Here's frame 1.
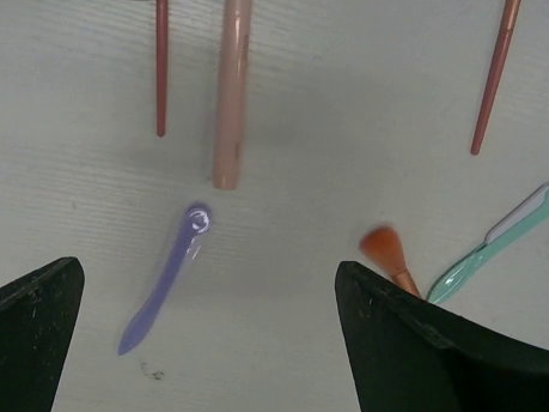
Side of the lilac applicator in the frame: left.
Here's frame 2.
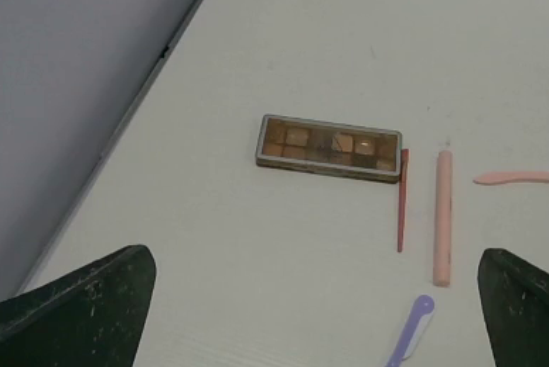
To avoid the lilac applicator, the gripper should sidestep left.
